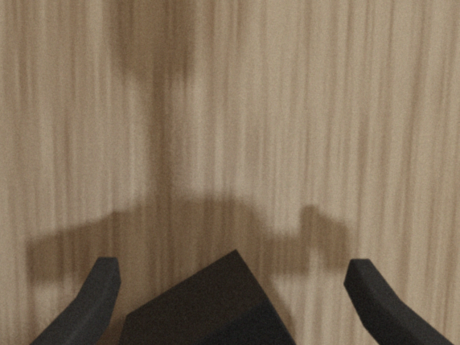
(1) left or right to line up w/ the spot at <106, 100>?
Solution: Left, as far as I can tell.
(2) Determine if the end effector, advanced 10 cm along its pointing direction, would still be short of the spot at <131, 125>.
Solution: no
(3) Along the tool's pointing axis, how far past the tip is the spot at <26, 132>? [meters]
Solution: It's 0.048 m.
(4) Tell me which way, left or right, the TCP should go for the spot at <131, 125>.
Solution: Pretty sure it's left.
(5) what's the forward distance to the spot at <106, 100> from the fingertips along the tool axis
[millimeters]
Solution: 56 mm along the approach axis.
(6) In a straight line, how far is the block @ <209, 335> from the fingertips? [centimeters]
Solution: Around 2.5 cm to the block @ <209, 335>.
